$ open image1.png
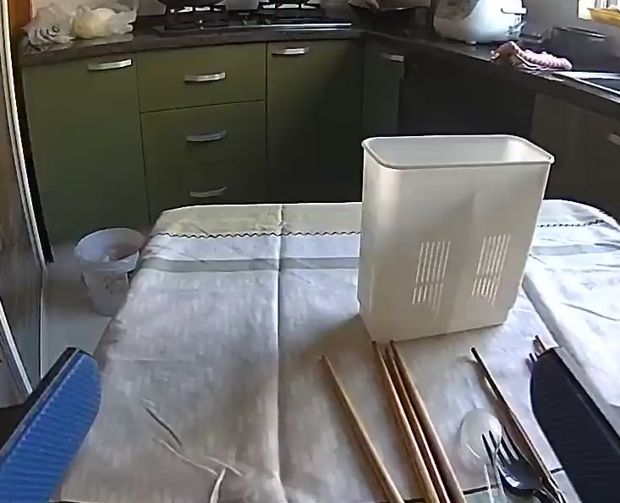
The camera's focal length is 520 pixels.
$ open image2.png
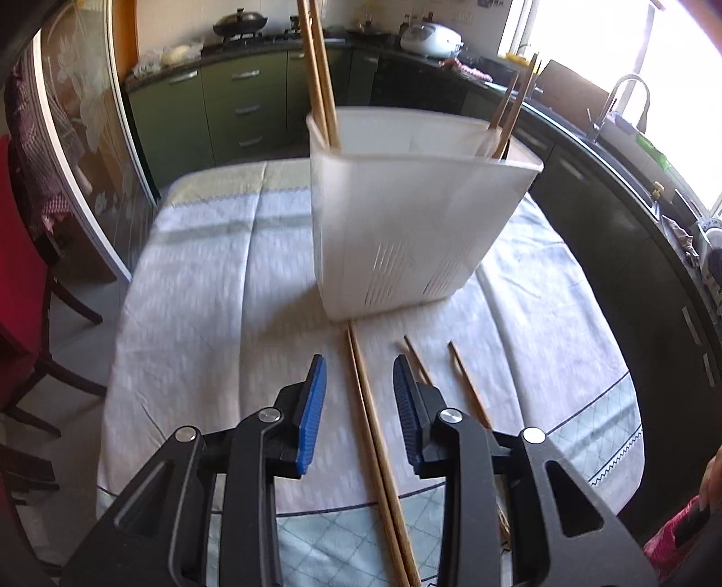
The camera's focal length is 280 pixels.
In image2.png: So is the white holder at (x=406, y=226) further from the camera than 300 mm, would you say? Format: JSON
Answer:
{"result": false}
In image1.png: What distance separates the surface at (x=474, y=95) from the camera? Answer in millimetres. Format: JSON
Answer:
{"result_mm": 1392}
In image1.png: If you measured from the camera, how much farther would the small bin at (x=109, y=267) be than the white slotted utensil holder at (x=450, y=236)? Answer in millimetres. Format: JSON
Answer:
{"result_mm": 1107}
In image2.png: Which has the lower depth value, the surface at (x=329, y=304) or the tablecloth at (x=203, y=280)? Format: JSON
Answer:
{"result": "surface at (x=329, y=304)"}
